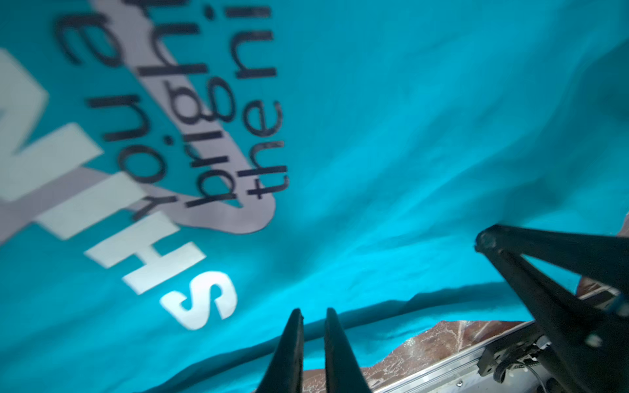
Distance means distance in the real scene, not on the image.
(1) how far away is the spot at 101,239 from the spot at 130,124
Tell me briefly.
Solution: It's about 0.04 metres.
(2) Which is nearest the camera out of the spot at 130,124 and the spot at 347,277? Tell me briefly.
Solution: The spot at 130,124 sits closer.
(3) Which is further into the scene, the spot at 68,172 or the spot at 432,307? Tell me briefly.
Solution: That's the spot at 432,307.
(4) Depth reading at the spot at 183,198? Tell me briefly.
Solution: 0.08 metres, roughly.
(5) Is the spot at 101,239 nearer the camera than the spot at 225,12 is?
Solution: No.
(6) Distance from the spot at 347,277 to the spot at 68,172? Tell me briefly.
Solution: Around 0.13 metres, point to point.
(7) How far apart are the spot at 225,12 and the spot at 432,307 in real space, point to point? Tell me briefly.
Solution: About 0.21 metres, straight-line.
